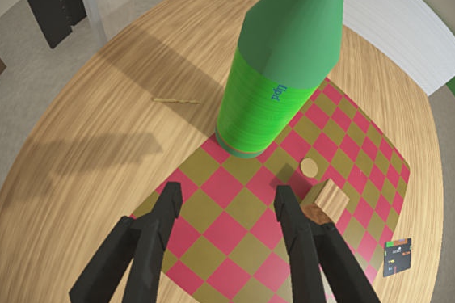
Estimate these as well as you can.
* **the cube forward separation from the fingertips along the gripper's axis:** 4.3 cm
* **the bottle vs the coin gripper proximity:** The bottle
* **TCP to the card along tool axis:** 2.1 cm
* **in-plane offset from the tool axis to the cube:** Right 9.7 cm, down 4.6 cm
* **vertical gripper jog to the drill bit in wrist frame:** Up 3.3 cm
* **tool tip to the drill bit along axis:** 13.5 cm
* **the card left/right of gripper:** Right
